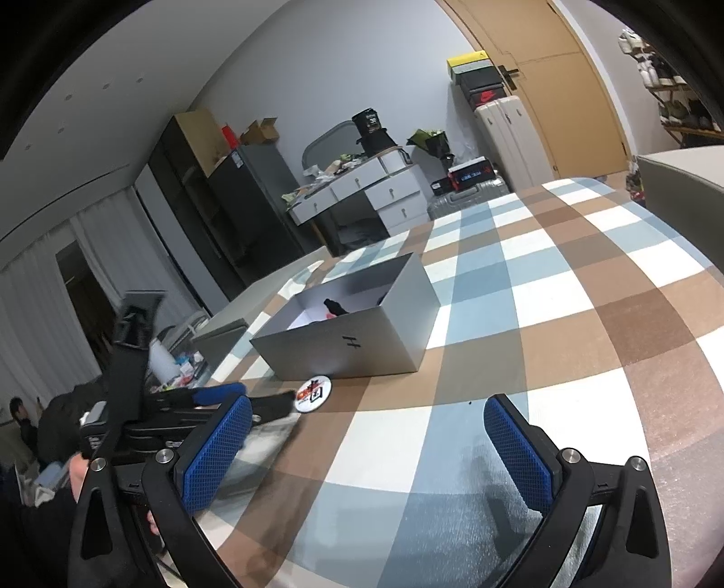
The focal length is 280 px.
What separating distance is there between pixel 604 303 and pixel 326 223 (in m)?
2.310

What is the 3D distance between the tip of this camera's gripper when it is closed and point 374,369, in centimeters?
10.6

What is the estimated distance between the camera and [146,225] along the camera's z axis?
8.217 ft

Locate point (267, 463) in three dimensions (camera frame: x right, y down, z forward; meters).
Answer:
(-0.087, 0.128, 0.202)

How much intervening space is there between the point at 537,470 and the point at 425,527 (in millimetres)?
78

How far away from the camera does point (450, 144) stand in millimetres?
1747

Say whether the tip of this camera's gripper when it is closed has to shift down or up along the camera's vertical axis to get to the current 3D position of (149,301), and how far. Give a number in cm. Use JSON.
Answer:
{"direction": "up", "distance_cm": 4.4}

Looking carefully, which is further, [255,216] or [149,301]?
[255,216]

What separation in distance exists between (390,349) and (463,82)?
182.1 centimetres

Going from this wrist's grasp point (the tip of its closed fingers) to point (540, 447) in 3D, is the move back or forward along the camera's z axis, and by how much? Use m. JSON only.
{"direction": "back", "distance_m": 0.062}

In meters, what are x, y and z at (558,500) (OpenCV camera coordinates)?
(0.047, 0.046, 0.045)

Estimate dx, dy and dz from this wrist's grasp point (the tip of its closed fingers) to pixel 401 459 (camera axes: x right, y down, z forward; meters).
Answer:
(0.018, 0.052, 0.024)

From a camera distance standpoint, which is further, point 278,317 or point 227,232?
point 227,232

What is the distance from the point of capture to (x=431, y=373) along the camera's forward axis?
0.674ft

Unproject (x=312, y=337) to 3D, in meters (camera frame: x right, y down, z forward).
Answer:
(-0.050, 0.020, 0.241)

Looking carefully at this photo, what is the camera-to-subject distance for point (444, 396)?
7.06 inches

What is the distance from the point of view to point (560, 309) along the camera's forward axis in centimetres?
18.1

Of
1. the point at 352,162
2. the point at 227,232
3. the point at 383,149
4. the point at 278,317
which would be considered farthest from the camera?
the point at 227,232

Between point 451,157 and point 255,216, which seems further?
point 255,216

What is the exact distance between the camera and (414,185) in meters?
1.609

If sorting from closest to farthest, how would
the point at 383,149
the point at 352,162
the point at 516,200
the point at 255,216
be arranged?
1. the point at 516,200
2. the point at 383,149
3. the point at 352,162
4. the point at 255,216

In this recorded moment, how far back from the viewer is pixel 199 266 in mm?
2700

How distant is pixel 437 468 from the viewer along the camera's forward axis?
0.135 m

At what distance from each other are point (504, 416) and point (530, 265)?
0.724 ft

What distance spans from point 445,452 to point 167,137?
129.22 inches

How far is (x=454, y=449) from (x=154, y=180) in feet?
11.758

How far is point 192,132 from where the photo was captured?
1851 mm
